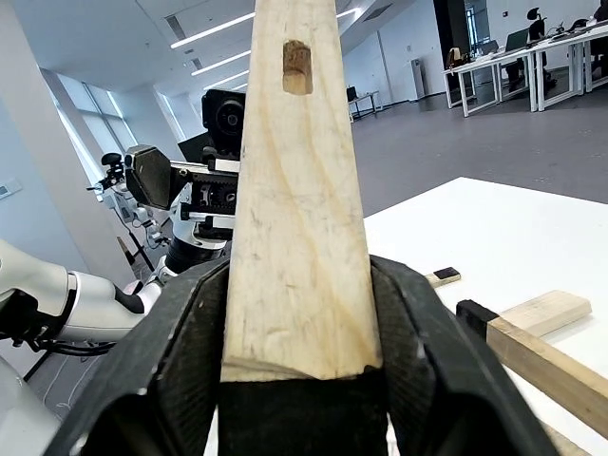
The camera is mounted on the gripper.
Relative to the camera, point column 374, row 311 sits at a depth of 73 millimetres.
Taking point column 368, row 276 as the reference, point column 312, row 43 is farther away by 26 millimetres.
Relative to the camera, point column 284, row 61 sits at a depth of 100 millimetres.
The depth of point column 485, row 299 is 387 millimetres.
